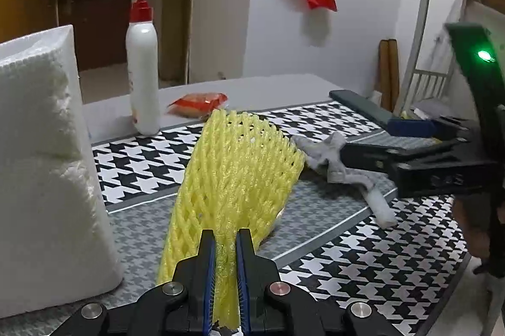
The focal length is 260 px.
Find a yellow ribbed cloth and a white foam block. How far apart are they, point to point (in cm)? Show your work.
Yellow ribbed cloth: at (243, 171), depth ≈ 13.3 cm
White foam block: at (42, 237), depth ≈ 11.1 cm
Difference across the image ≈ 11.0 cm
Depth difference = 13.3 - 11.1 = 2.2 cm
Total distance = √(difference across the image² + depth difference²) = √(11.0² + 2.2²) = 11.2 cm
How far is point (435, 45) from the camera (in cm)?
149.6
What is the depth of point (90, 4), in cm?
268.5
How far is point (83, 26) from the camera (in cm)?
280.9
